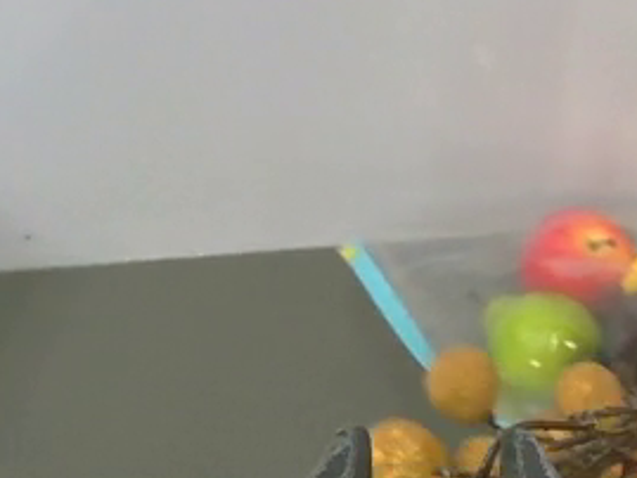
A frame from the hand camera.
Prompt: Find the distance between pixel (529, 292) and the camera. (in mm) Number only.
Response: 606

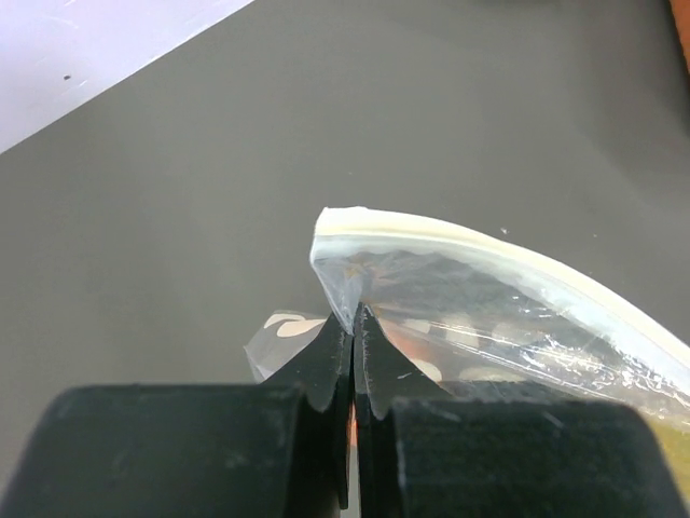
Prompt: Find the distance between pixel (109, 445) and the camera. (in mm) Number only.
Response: 32

